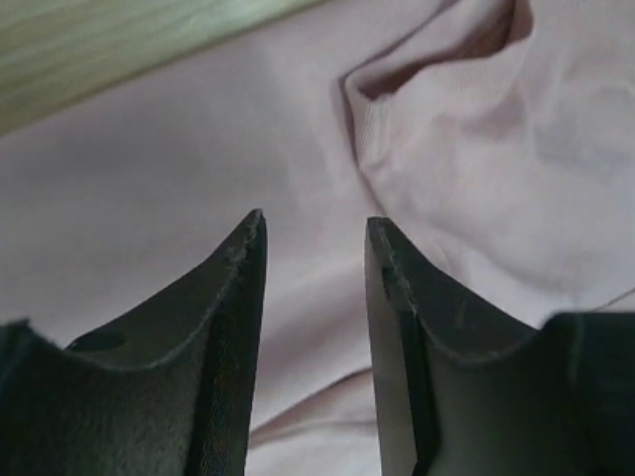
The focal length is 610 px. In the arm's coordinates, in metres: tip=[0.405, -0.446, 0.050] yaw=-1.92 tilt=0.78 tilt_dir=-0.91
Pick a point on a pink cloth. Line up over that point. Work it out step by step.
Pink cloth: pixel (582, 105)
Where the gripper would land: (276, 199)
Offset right in the image ≈ 0.118 m
Offset up in the image ≈ 0.018 m
Image right, in the arm's axes = (cos(yaw), sin(yaw)) = (cos(-1.92), sin(-1.92)) = (-0.342, -0.940)
Image up, in the arm's axes = (-sin(yaw), cos(yaw)) = (0.940, -0.342)
Move = offset right * image right + offset up * image up = 0.118 * (-0.342, -0.940) + 0.018 * (0.940, -0.342) = (-0.023, -0.117) m
New position = tip + move = (0.405, -0.446) + (-0.023, -0.117) = (0.382, -0.563) m
Length of the move = sqrt((-0.023)^2 + (-0.117)^2) = 0.119 m
Lined up before the move (within 0.02 m)? 0.119 >= 0.02, so no
